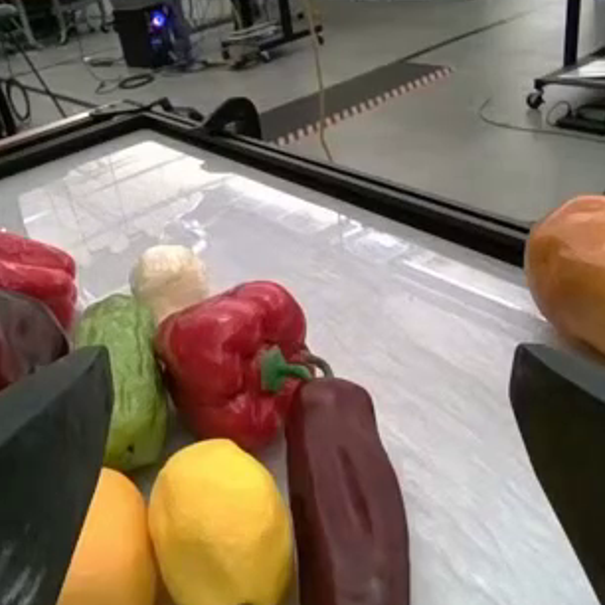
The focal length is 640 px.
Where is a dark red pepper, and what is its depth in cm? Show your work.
Location: (345, 483)
Opposite edges: (292, 505), (400, 494)
Apparent size = √((400 − 292)² + (505 − 494)²) = 109 px
Real size ≈ 3.9 cm
Distance = focal length × real size / apparent size = 640 × 3.9 / 109 = 22.9 cm
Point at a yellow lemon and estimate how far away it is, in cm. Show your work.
Location: (220, 530)
Opposite edges: (151, 528), (289, 528)
Apparent size = 289 − 151 = 138 px
Real size ≈ 4.8 cm
Distance = focal length × real size / apparent size = 640 × 4.8 / 138 = 22.3 cm
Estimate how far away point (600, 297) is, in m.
0.29
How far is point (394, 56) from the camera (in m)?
4.45
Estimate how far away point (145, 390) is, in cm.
28.9
